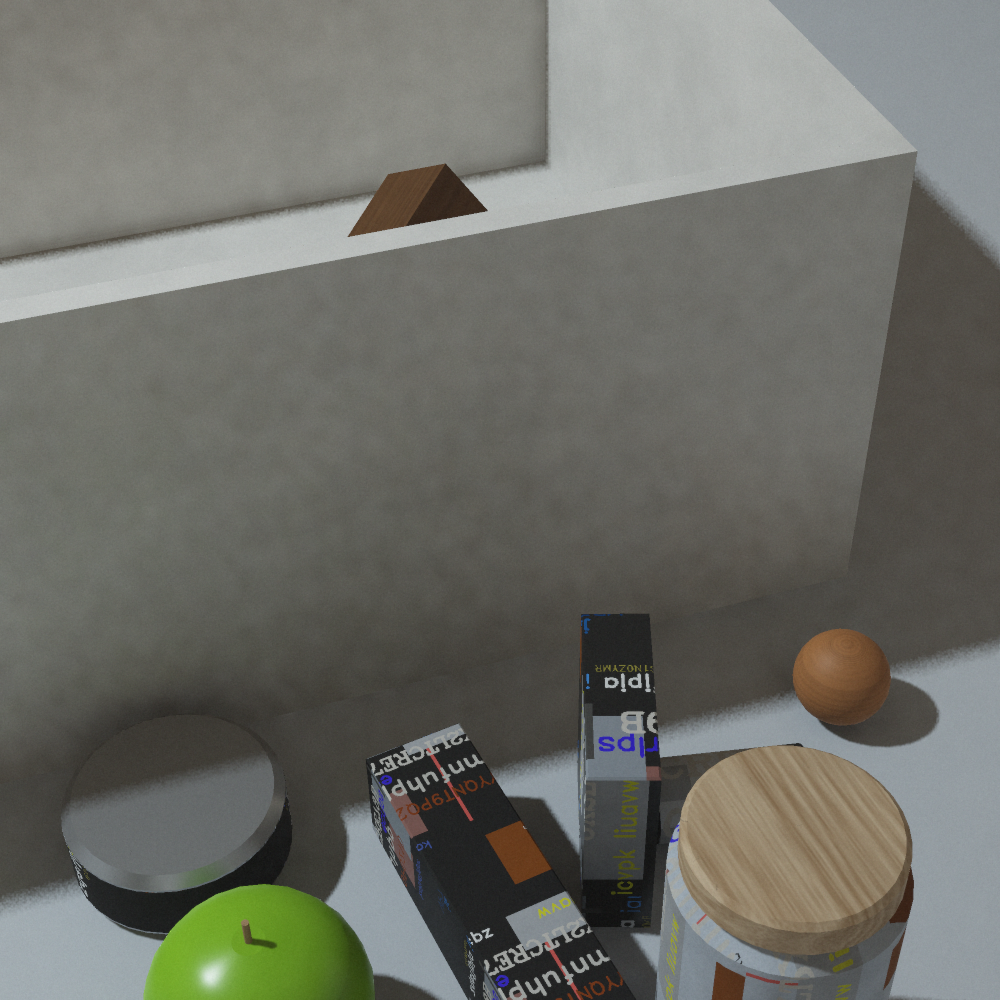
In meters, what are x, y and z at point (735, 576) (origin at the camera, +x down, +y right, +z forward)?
(0.034, 0.104, 0.759)

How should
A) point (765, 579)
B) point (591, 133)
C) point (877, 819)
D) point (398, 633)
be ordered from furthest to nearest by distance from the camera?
point (591, 133) → point (765, 579) → point (398, 633) → point (877, 819)

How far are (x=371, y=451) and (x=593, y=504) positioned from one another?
0.105m

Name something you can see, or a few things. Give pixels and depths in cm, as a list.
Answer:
- box [617, 770]: 58.9 cm
- ball [841, 677]: 69.1 cm

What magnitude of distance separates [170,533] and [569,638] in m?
0.194

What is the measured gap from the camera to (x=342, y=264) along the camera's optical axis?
590 mm

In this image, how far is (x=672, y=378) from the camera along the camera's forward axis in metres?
0.672

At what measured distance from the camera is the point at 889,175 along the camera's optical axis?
64.0 centimetres

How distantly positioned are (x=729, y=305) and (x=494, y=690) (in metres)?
0.196

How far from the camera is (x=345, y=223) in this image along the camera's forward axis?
1.005 metres

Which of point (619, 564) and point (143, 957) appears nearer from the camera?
point (143, 957)

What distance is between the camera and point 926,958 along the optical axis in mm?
633

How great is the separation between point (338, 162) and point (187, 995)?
0.583 m

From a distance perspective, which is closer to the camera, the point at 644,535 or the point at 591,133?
the point at 644,535

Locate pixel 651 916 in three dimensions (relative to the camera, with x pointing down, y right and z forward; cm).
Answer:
(15.7, 5.7, 64.8)

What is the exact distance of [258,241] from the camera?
992mm

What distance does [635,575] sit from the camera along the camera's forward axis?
739mm

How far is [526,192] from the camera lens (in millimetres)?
1028
